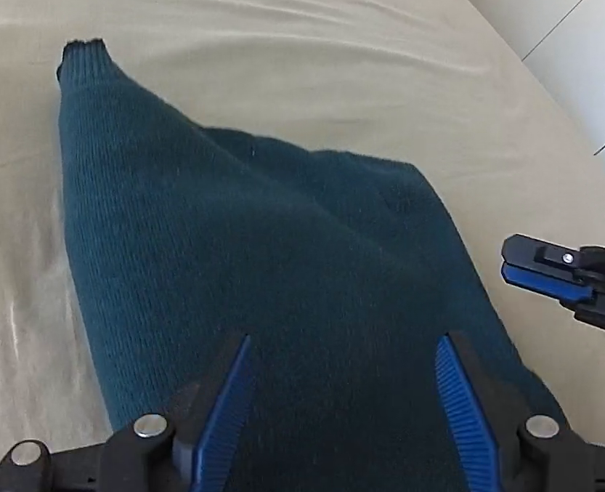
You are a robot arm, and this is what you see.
Query: whats closer to the camera the surface at (566, 392) or the surface at (149, 146)
Result: The surface at (149, 146).
Query: I'd like to know which is nearer the camera: the surface at (455, 78) or the surface at (581, 304).
Result: The surface at (581, 304).
Query: Give me the depth of the dark teal knitted sweater @ (271, 272).
Result: 0.205 m.
Query: So how far away from us is the surface at (467, 60) in this picture?
Result: 0.660 m.
Query: Which of the surface at (378, 222) and the surface at (244, 275) is the camera farther from?
Result: The surface at (378, 222).
